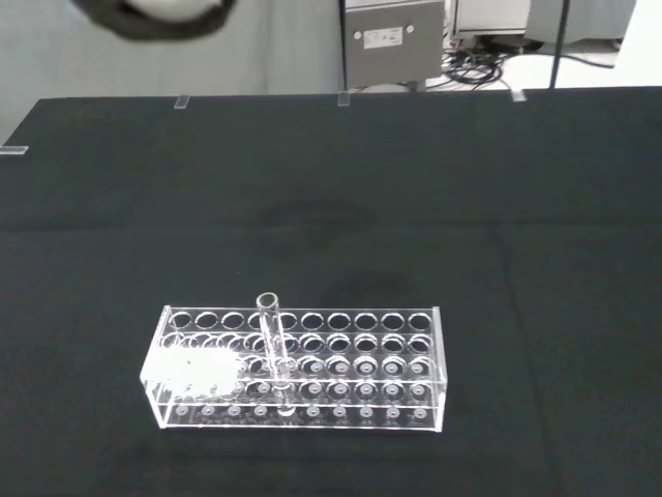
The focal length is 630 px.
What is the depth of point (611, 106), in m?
0.96
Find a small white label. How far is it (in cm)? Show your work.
Pixel: (379, 35)
Edges: (363, 40), (402, 35)
Apparent span = sqrt((402 - 363)**2 + (40 - 35)**2) = 39 px
Real span ~ 13.4 cm
Depth = focal length * real span / apparent span = 630 * 13.4 / 39 = 216.5 cm
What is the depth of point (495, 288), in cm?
68.2
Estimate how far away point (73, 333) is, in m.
0.65
